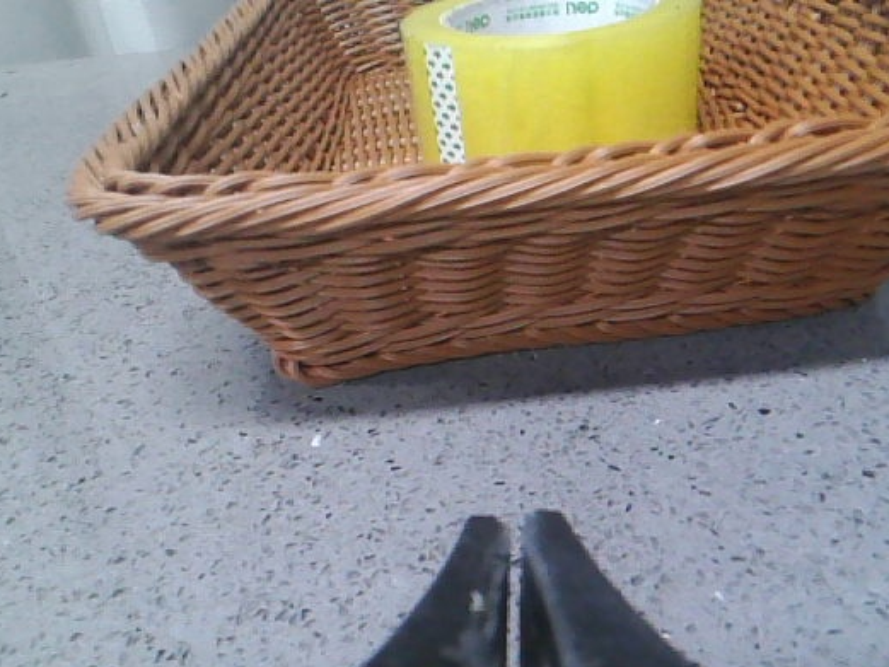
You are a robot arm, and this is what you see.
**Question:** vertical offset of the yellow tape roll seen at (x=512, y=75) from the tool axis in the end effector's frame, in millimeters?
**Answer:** It's 67 mm up in the gripper's frame.

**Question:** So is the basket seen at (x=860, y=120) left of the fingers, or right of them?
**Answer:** Pretty sure it's right.

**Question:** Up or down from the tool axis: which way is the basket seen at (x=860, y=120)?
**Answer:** Move the gripper up.

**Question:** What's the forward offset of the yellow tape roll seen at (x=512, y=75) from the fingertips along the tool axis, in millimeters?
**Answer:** 193 mm from the fingertips.

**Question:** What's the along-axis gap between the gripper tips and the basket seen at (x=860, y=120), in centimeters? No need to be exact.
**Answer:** 9 cm forward.

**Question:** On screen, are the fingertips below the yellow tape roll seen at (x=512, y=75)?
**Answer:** Yes.

